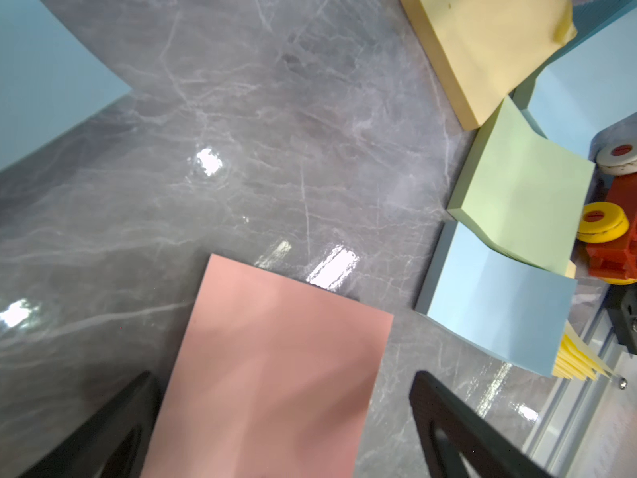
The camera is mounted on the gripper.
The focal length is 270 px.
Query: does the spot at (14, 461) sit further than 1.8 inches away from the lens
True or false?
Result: true
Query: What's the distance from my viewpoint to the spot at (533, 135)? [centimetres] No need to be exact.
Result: 19 centimetres
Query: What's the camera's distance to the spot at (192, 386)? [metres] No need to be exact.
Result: 0.09 metres
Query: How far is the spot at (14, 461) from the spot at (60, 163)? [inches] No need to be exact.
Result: 4 inches
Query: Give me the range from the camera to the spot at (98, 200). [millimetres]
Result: 81 millimetres
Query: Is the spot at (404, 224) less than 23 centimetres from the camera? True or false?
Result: true
